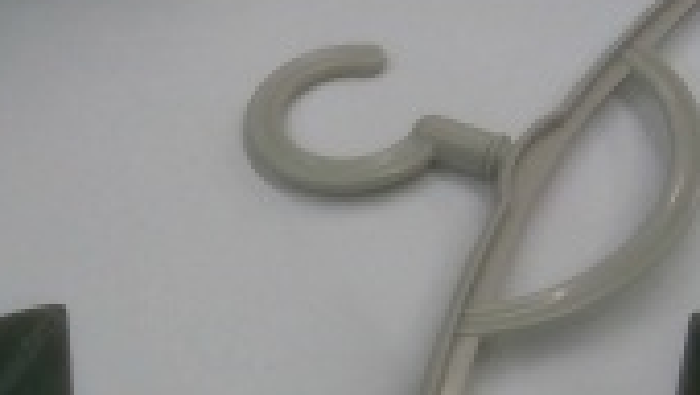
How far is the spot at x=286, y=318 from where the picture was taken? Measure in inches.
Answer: approximately 9 inches
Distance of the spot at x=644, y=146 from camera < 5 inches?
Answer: no
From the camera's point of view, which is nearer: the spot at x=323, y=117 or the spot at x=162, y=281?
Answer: the spot at x=162, y=281
